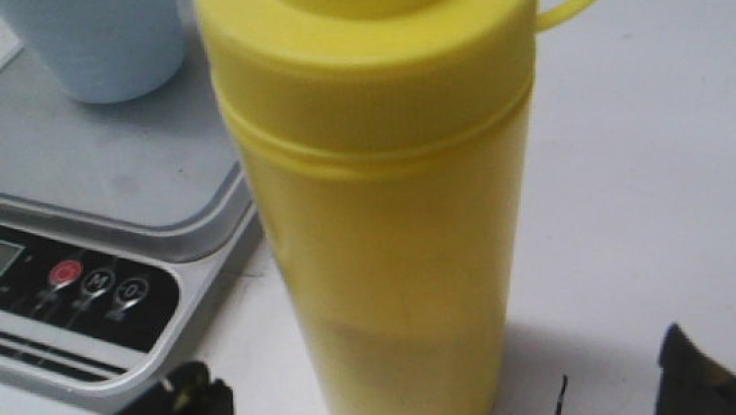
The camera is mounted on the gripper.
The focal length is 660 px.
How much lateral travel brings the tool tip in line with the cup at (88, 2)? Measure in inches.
From here, 5.0 in to the left.
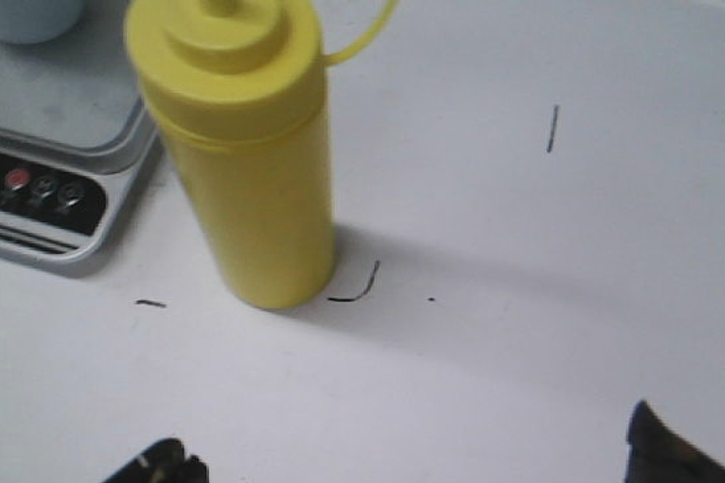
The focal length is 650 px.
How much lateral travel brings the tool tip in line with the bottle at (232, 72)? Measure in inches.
From here, 2.2 in to the left.
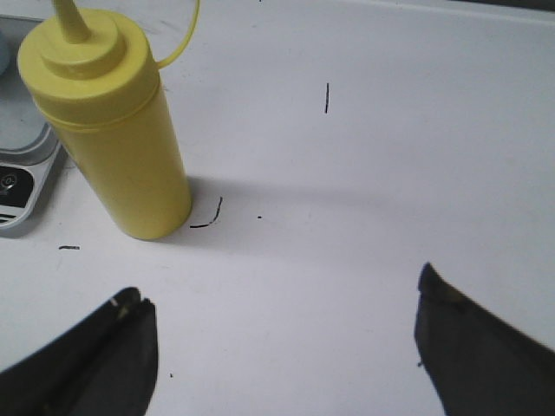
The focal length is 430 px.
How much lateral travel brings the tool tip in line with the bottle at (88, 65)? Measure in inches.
From here, 3.5 in to the left.
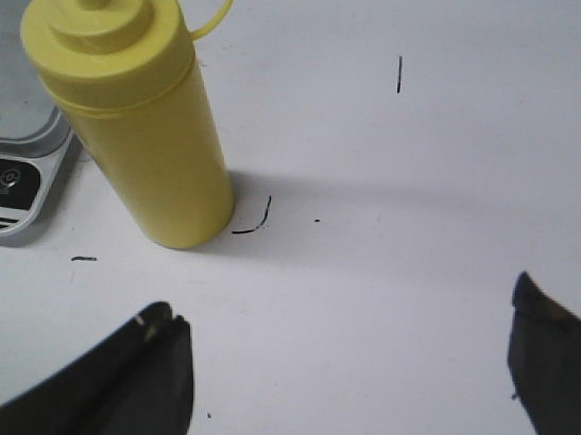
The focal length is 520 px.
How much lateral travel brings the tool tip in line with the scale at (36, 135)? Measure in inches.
From here, 7.6 in to the left.
